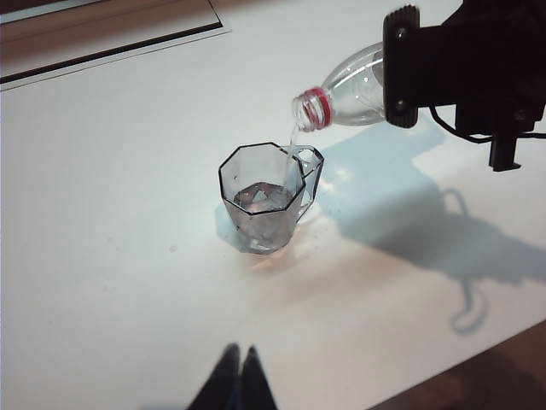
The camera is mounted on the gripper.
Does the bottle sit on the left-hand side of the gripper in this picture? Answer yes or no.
no

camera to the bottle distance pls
approx. 29.3 centimetres

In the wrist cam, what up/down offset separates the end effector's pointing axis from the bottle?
0.9 centimetres up

